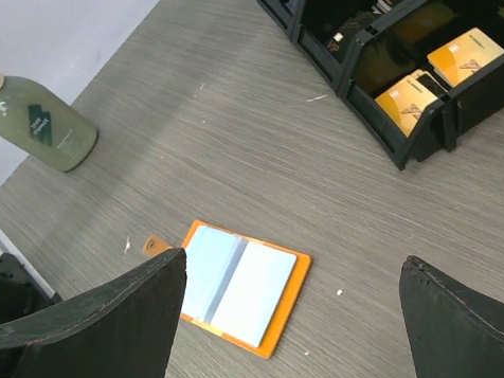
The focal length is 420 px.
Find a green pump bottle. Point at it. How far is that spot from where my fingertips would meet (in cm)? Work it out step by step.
Where the fingertips would meet: at (290, 261), depth ≈ 14.9 cm
Green pump bottle: at (24, 113), depth ≈ 52.2 cm
Ahead = object depth - fingertip depth = 52.2 - 14.9 = 37.3 cm
Right of the fingertips ≈ -34.5 cm
Down from the fingertips ≈ -14.2 cm
Straight-line distance = √(ahead² + right² + down²) = √(37.3² + (-34.5)² + (-14.2)²) = 52.8 cm
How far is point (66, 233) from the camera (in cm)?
55.6
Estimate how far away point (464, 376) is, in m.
0.09
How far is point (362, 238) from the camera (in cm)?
39.8
